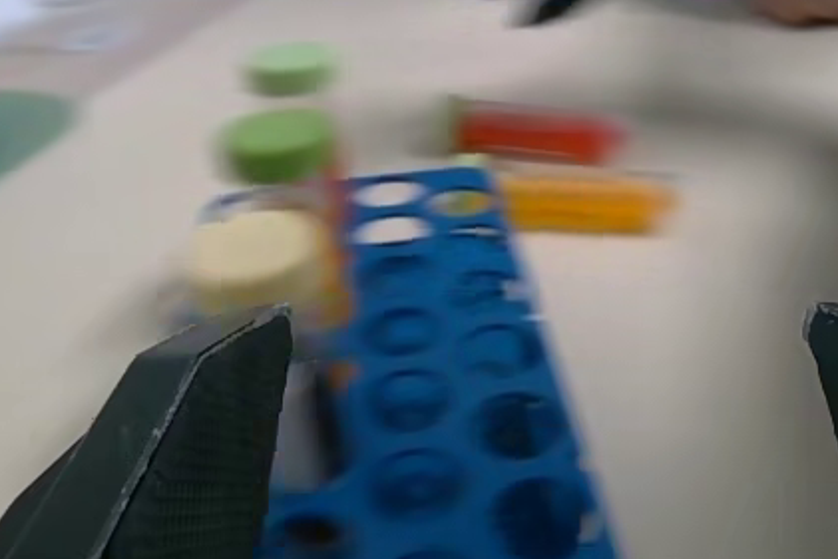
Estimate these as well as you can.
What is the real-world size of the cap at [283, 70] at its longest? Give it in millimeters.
33 millimeters

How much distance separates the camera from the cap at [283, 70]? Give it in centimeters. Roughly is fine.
29 centimeters

